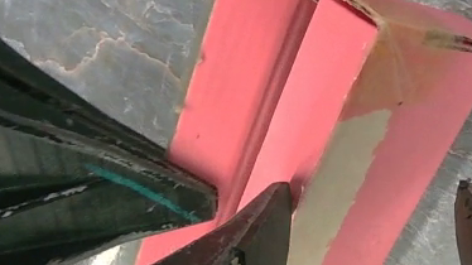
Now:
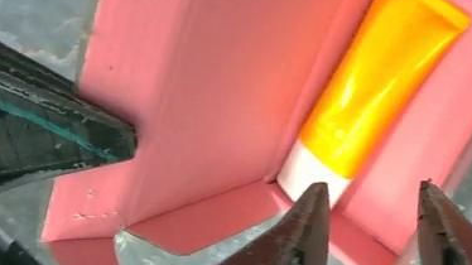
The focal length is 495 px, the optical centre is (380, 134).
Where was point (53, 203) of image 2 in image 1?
moved
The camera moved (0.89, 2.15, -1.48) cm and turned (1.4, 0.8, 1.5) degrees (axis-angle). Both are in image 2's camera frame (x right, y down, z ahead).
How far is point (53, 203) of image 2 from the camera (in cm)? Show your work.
Match in image 1: it moved, so can't triangulate
Depth by eye: about 15.3 cm
